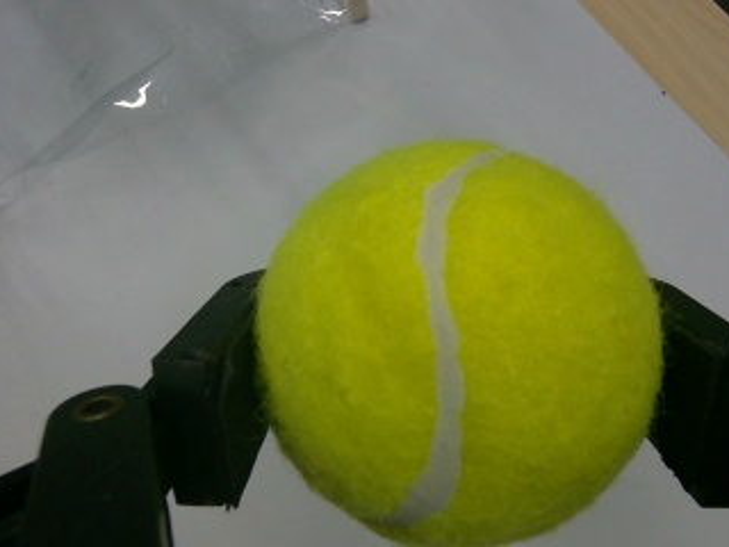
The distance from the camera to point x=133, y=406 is 0.067 m.
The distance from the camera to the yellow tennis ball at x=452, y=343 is 0.059 m.
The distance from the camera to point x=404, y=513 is 0.064 m.
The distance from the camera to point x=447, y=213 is 0.064 m.
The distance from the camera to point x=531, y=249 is 0.063 m.
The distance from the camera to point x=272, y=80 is 0.271 m.
